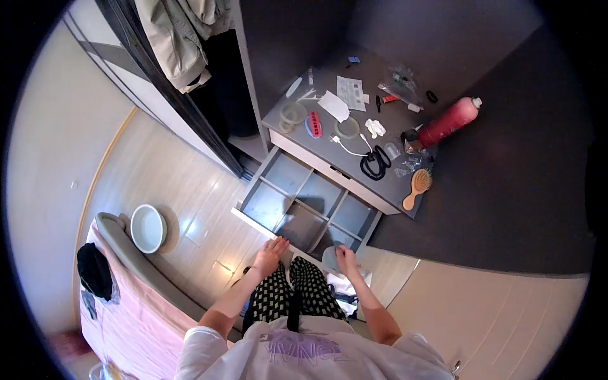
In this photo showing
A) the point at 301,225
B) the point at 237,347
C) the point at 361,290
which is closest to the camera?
the point at 237,347

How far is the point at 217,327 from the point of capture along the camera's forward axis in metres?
0.315

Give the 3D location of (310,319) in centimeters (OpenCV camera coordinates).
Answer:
(1.7, 36.2, 46.5)

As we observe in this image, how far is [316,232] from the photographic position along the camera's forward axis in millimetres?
718

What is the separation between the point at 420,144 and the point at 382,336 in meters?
0.541

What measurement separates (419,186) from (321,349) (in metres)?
0.450

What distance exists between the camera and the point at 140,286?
86.0 centimetres

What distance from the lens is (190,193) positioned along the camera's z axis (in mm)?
1350

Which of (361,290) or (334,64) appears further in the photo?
(334,64)

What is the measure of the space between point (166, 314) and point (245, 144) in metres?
1.244

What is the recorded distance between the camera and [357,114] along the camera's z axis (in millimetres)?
494

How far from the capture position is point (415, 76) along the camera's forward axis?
538 mm

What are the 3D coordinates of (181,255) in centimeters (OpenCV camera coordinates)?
(-100.0, 51.8, 129.0)

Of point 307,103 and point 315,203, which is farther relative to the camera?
point 315,203

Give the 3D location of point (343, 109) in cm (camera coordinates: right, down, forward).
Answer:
(10.5, -22.0, 49.1)

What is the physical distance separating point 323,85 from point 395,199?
1.249 ft

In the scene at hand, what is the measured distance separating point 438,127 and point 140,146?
6.843 feet

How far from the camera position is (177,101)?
18.54 inches

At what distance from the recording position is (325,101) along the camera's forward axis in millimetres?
496

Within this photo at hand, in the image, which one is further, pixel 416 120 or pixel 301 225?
pixel 301 225

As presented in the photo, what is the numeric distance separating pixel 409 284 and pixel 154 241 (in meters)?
2.008

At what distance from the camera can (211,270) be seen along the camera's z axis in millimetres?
1290

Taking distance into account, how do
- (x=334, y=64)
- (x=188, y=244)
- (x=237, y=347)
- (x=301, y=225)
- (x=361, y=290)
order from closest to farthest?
1. (x=237, y=347)
2. (x=361, y=290)
3. (x=334, y=64)
4. (x=301, y=225)
5. (x=188, y=244)
